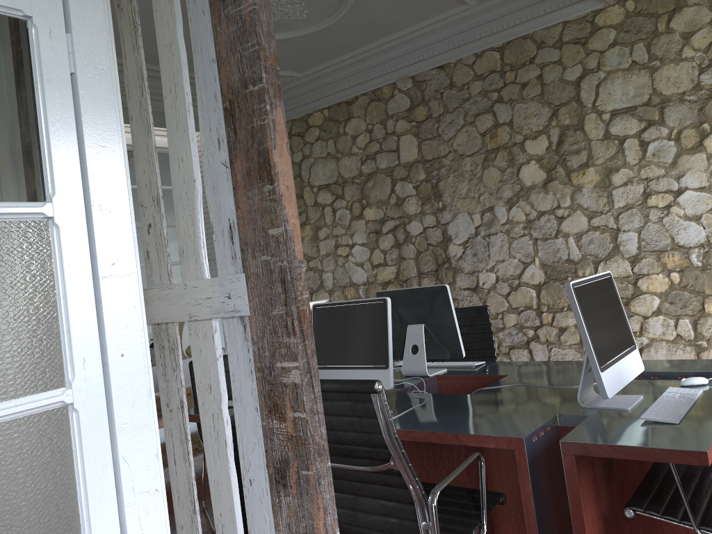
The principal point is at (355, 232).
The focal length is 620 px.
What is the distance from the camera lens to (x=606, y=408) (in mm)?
2257

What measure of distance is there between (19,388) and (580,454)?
159 centimetres

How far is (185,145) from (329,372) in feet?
5.00

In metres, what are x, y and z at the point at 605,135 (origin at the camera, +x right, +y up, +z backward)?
(1.57, 0.61, -3.88)

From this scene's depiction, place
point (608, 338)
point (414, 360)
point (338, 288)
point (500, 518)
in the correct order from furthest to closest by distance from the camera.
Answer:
point (338, 288)
point (414, 360)
point (500, 518)
point (608, 338)

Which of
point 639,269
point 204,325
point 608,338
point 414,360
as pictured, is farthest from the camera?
point 639,269

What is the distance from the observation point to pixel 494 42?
428 centimetres

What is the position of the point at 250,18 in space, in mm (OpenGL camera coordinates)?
(-285, 580, -1666)

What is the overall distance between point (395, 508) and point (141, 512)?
843 mm

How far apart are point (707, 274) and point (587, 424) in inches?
76.6

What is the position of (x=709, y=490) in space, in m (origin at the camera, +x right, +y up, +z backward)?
(1.21, -0.88, -2.10)

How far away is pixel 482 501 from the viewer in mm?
2100

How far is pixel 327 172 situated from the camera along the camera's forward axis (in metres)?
5.33

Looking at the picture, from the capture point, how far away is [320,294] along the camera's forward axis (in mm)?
5417

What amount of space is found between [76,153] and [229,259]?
50 cm

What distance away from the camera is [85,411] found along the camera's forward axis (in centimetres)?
143

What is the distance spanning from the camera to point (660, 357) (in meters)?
3.72

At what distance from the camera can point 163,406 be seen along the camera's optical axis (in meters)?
2.00

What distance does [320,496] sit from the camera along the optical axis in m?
1.59

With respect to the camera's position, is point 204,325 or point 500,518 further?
point 500,518

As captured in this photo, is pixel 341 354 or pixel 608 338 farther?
pixel 341 354

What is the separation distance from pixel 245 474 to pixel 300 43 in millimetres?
3306

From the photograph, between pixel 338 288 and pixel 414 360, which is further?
pixel 338 288
